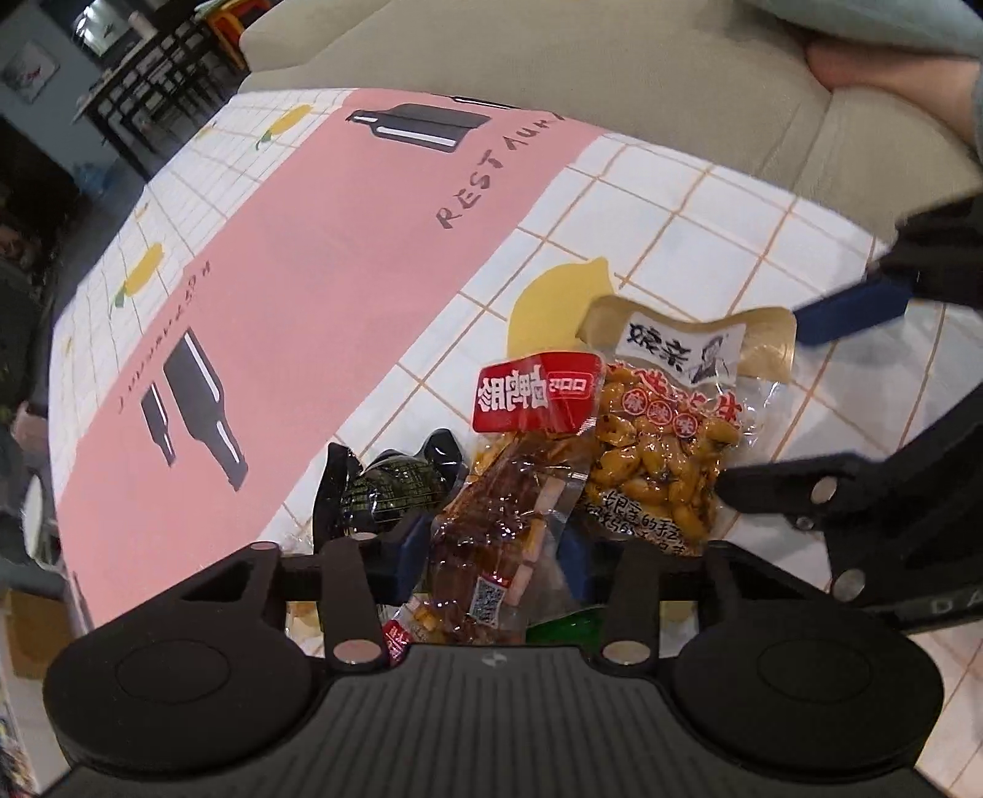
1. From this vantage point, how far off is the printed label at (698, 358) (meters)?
0.157 m.
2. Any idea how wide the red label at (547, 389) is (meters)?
Looks like 0.026 m.
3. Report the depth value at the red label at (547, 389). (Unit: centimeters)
About 14.8 cm from the camera.
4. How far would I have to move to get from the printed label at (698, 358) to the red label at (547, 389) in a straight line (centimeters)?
Roughly 6.0 cm in a straight line.
